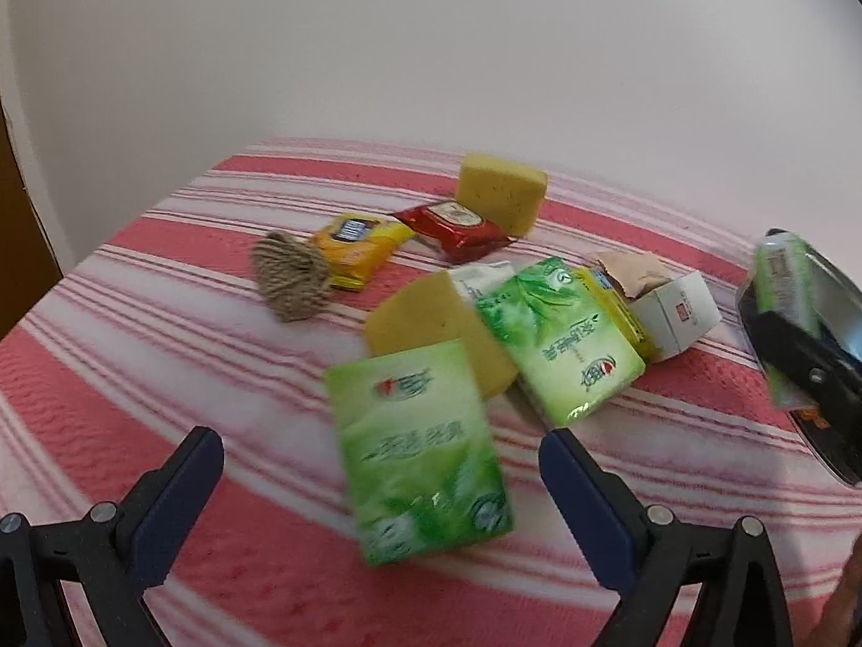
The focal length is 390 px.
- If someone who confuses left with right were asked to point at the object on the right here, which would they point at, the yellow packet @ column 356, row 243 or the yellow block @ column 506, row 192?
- the yellow packet
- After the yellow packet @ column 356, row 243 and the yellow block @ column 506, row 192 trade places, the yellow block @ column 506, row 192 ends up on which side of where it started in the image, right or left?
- left
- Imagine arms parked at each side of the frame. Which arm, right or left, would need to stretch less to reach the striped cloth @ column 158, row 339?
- left
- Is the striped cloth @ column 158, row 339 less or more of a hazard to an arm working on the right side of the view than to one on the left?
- less
